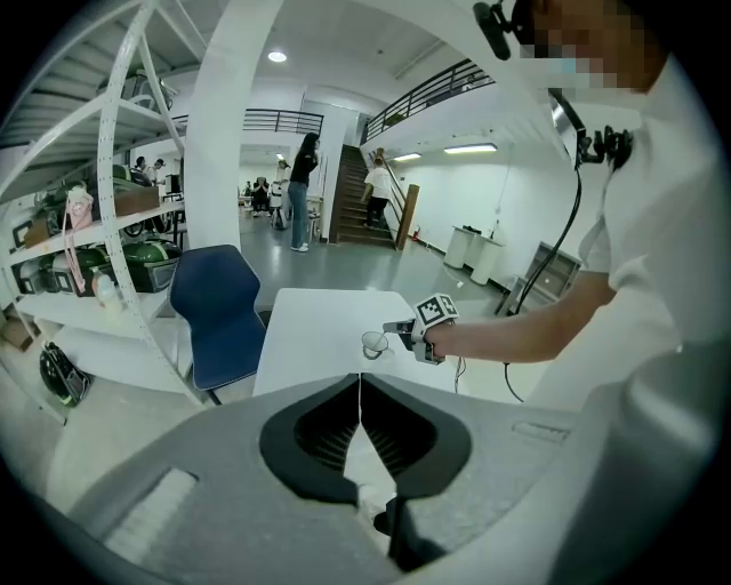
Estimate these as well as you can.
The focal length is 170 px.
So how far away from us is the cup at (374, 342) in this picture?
0.48 meters

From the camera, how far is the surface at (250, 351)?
0.69 meters

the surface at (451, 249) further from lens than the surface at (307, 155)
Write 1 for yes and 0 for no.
1

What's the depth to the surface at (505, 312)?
2.38 meters

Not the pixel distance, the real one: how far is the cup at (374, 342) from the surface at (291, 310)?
0.38 meters

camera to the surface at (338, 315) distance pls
0.69 meters

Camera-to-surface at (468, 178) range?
2.99 meters

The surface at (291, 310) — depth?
0.67 meters

